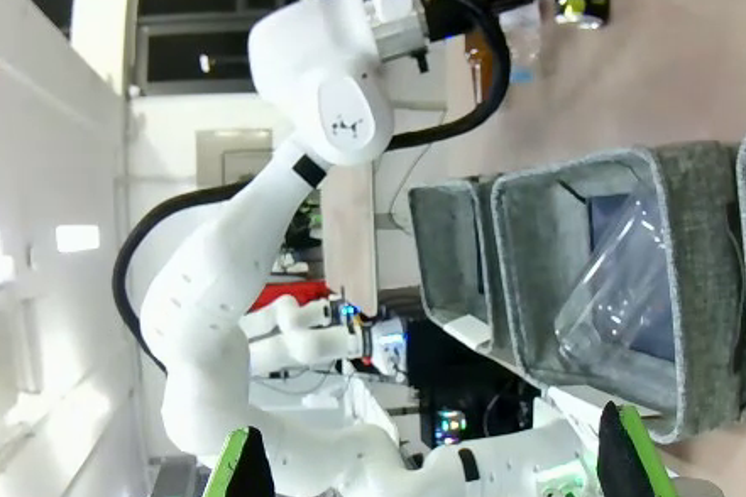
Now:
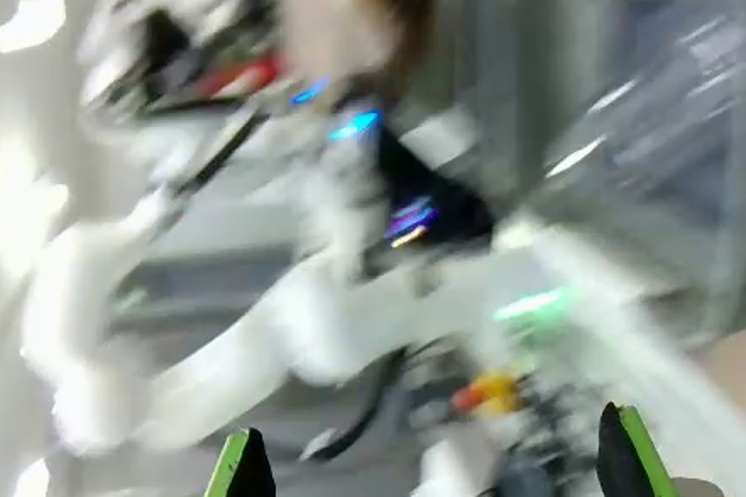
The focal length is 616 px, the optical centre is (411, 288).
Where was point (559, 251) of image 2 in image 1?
[565, 400]
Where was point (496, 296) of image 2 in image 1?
[530, 463]
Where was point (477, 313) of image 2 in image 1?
[517, 481]
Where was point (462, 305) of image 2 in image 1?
[497, 475]
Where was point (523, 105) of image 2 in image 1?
[531, 291]
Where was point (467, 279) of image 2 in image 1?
[501, 453]
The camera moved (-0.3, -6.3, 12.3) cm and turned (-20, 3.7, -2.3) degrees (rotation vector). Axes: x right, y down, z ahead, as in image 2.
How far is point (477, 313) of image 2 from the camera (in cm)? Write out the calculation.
In image 1: (517, 481)
Lens distortion: too large to triangulate
Depth by eye: about 88.3 cm
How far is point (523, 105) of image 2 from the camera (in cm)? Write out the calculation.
In image 1: (531, 291)
Lens distortion: too large to triangulate
Depth by eye: about 51.3 cm
